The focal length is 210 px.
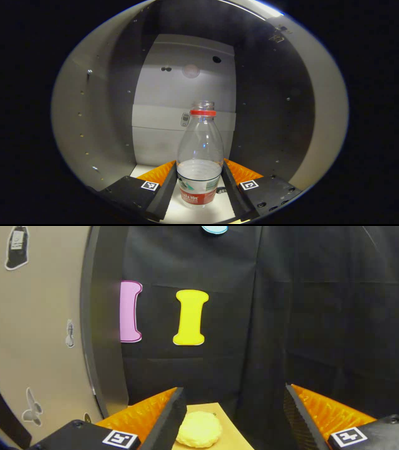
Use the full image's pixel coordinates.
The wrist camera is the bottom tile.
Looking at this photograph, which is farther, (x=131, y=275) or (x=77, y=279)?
(x=131, y=275)

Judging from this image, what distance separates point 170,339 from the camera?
3.289 ft

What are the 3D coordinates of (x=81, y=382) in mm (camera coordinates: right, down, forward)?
(-228, 109, 339)

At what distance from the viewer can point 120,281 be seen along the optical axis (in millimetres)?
596

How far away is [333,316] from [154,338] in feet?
2.588

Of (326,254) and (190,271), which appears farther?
(190,271)

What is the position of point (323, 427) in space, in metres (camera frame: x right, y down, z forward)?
(0.059, 0.058, 0.083)

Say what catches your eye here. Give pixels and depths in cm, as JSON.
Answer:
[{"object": "wall", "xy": [385, 286], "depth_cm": 41.5}]

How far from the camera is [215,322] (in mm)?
1028

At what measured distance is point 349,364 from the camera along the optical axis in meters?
0.574

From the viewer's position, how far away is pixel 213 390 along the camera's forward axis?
1149 millimetres

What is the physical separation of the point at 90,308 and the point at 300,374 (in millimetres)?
805

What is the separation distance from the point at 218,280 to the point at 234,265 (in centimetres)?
12.8

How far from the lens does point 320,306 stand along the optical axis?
2.192 ft

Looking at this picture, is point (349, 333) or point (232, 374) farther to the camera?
point (232, 374)

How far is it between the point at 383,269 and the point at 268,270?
57.7 cm

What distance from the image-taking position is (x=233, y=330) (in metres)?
1.064

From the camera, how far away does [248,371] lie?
3.650ft
